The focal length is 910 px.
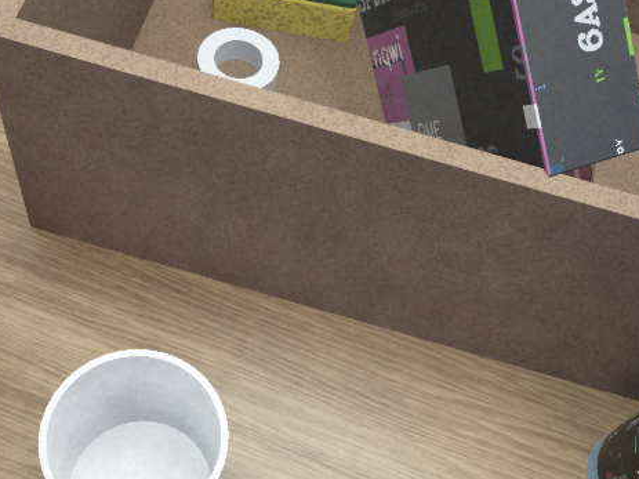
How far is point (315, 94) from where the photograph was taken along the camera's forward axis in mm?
610

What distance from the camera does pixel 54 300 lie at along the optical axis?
515mm

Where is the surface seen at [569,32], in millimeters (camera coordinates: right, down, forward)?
(106, -88, 392)

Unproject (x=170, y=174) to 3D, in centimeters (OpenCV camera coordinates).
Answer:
(-7.4, -3.2, 45.0)

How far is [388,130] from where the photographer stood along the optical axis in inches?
15.52

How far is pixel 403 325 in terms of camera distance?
0.527 m

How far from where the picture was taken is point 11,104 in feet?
1.412

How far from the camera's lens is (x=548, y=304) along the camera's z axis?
46.9 centimetres

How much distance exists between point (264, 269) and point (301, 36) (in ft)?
0.657

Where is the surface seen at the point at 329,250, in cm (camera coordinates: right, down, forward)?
(0.5, 0.6, 47.5)

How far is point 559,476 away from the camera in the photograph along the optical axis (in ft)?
1.667

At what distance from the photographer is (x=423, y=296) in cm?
49.3

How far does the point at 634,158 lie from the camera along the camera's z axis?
62.3cm
